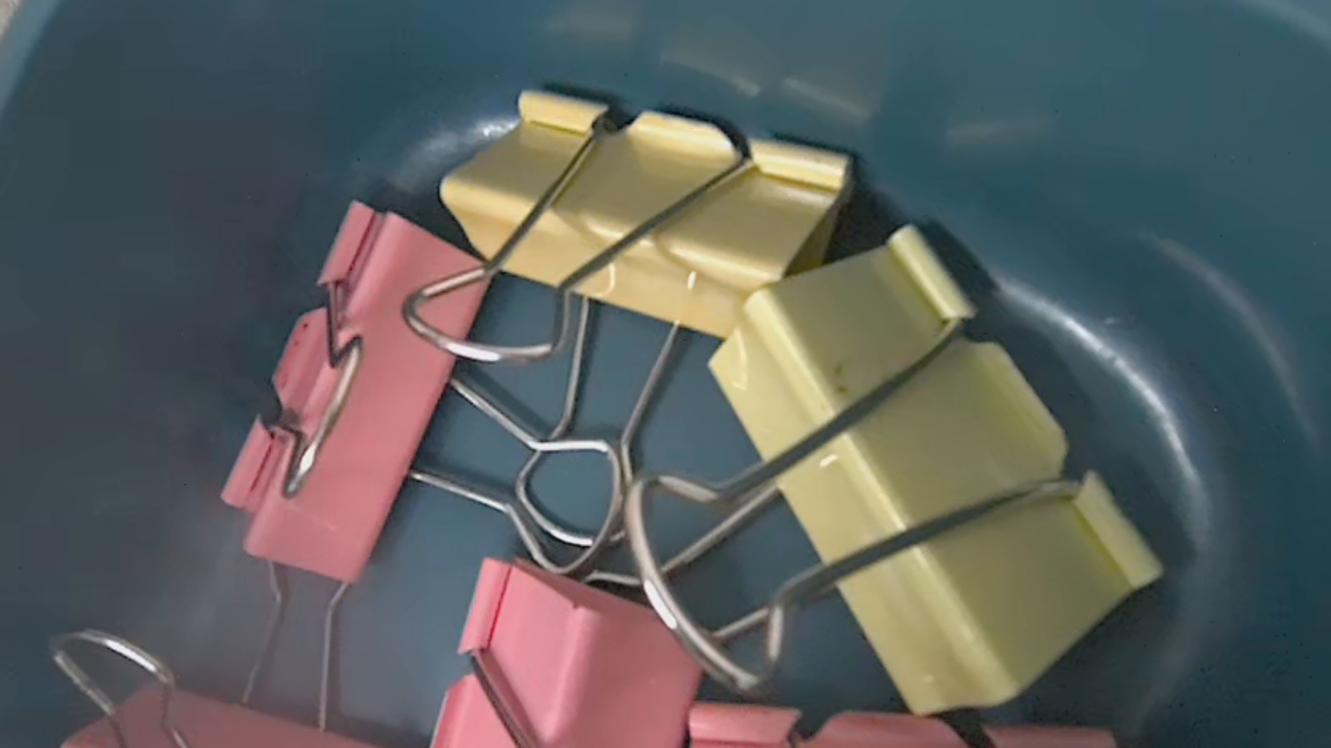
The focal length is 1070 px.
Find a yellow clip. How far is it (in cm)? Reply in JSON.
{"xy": [753, 233], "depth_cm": 13.6}
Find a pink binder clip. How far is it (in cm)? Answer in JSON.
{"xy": [562, 716], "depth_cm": 13.3}
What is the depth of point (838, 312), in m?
0.130
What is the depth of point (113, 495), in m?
0.163
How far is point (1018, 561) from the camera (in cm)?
12.2
